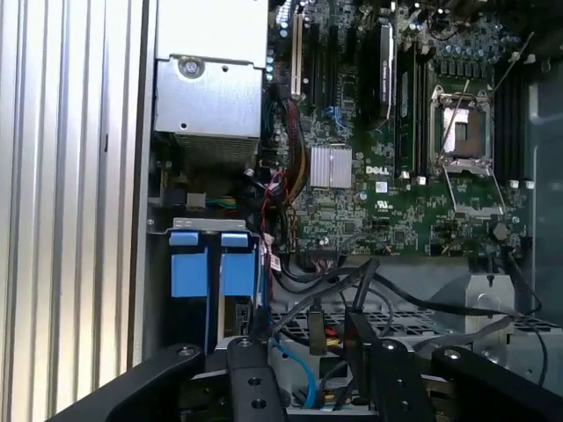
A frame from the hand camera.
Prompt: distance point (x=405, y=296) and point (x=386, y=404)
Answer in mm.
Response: 323

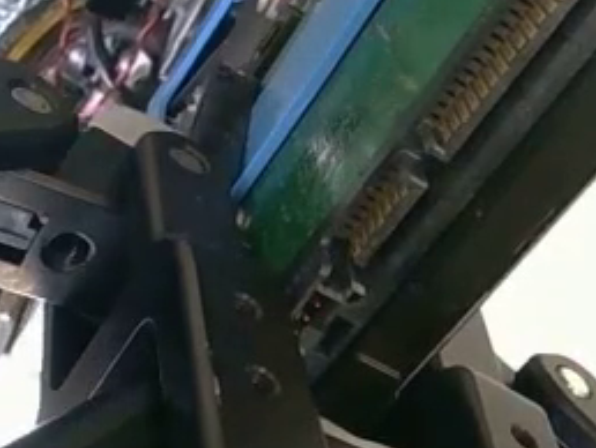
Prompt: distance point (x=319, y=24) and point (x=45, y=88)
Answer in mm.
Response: 45

